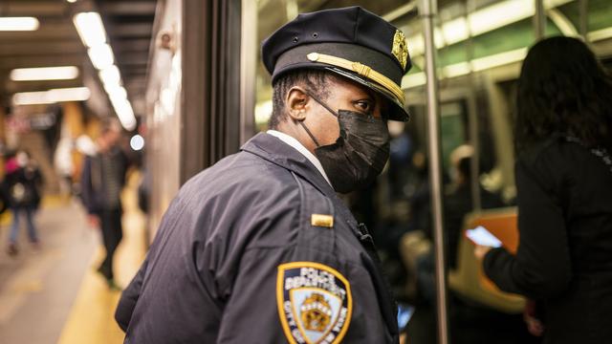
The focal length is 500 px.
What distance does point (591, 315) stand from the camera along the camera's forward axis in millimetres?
1562

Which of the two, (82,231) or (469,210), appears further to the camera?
(82,231)

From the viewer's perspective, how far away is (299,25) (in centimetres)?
113

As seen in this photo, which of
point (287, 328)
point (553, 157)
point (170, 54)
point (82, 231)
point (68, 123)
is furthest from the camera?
point (68, 123)

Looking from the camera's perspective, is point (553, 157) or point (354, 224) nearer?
point (354, 224)

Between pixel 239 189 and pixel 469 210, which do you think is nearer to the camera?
pixel 239 189

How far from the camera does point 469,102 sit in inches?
181

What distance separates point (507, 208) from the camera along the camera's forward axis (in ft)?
14.2

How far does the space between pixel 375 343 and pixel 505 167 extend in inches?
162

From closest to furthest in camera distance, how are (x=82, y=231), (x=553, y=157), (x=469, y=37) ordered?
(x=553, y=157), (x=469, y=37), (x=82, y=231)

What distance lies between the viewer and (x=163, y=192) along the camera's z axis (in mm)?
3264

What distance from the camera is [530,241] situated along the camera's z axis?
62.2 inches

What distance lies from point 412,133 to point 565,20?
309 cm

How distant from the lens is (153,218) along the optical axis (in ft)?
17.0

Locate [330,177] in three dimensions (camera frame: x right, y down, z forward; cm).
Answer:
(5, 1, 113)

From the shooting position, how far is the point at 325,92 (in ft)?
3.57

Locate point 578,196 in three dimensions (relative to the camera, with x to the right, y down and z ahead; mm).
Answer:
(842, 75, 1555)

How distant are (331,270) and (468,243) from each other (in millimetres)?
3590

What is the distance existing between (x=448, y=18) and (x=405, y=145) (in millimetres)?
1827

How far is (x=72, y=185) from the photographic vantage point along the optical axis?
1450 centimetres

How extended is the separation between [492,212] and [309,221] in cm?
374

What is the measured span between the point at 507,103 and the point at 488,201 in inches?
36.6

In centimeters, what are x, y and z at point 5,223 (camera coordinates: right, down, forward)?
(-505, 86, 843)
